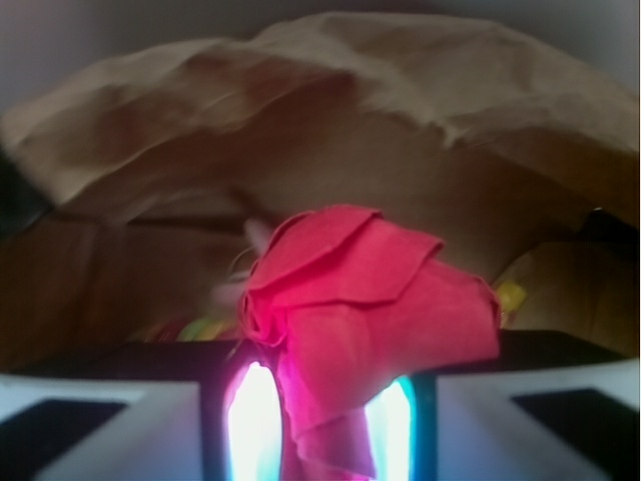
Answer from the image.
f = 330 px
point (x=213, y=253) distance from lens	6.6 in.
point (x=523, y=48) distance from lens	2.7 in.
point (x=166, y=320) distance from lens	6.4 in.
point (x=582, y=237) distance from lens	6.4 in.
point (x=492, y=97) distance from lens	2.8 in.
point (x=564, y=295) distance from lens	6.3 in.
